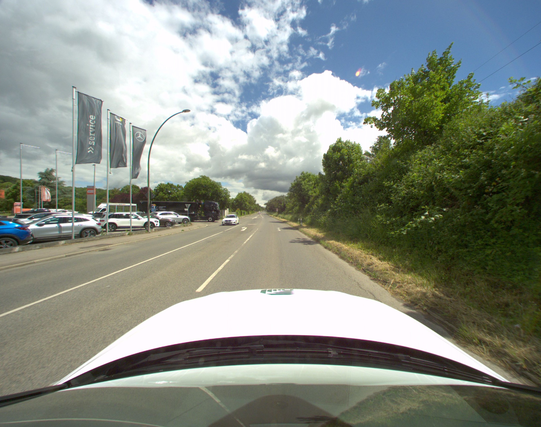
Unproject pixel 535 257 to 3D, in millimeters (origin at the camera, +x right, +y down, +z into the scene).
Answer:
(4430, 761, 3431)

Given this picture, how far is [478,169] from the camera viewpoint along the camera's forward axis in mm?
4942

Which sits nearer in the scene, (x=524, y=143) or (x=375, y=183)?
(x=524, y=143)

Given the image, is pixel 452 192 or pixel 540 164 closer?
pixel 540 164

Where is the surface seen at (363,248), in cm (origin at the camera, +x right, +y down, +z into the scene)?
(343, 138, 777)

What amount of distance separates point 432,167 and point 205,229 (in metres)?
18.7

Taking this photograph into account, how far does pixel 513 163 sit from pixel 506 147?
1.54 feet

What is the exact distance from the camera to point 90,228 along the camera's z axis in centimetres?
1327

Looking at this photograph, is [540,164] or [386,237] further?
[386,237]

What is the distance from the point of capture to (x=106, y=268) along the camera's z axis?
594 cm

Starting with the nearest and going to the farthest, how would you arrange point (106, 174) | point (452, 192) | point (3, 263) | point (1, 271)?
1. point (452, 192)
2. point (1, 271)
3. point (3, 263)
4. point (106, 174)

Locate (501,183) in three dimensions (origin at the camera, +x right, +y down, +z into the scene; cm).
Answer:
(420, -53, 375)

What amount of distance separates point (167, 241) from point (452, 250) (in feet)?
39.4

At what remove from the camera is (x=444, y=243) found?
5.23m

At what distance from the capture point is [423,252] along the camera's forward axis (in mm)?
5579

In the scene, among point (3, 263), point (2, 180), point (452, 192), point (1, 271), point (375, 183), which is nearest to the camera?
point (452, 192)

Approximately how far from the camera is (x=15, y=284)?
4.59 meters

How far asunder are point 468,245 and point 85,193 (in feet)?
180

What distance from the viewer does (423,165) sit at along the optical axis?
25.8ft

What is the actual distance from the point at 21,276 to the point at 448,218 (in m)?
10.9

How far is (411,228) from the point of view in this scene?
6.78 m

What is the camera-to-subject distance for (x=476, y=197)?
188 inches

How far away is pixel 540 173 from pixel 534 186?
1.47 feet
